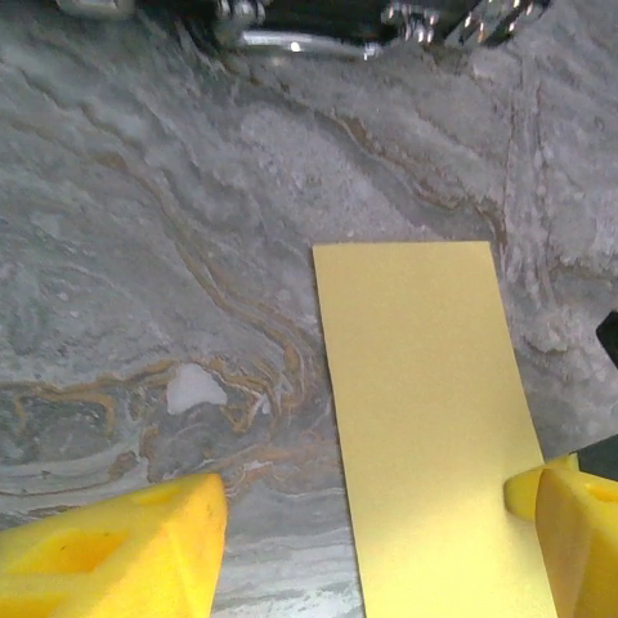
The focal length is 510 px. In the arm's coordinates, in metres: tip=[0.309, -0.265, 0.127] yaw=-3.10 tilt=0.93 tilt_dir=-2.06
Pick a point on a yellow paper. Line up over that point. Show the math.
Yellow paper: at (430, 399)
Going straight down, the gripper lands at: (204, 486)
Offset right in the image ≈ 0.105 m
Offset up in the image ≈ 0.040 m
Image right, in the arm's axes = (cos(yaw), sin(yaw)) = (cos(-3.10), sin(-3.10)) = (-0.999, -0.042)
Image up, in the arm's axes = (-sin(yaw), cos(yaw)) = (0.042, -0.999)
Move = offset right * image right + offset up * image up = 0.105 * (-0.999, -0.042) + 0.040 * (0.042, -0.999) = (-0.103, -0.044) m
Target = tip + move = (0.309, -0.265) + (-0.103, -0.044) = (0.206, -0.309) m
Length of the move = sqrt((-0.103)^2 + (-0.044)^2) = 0.112 m
Lined up before moving (within 0.02 m)? 0.112 >= 0.02, so no
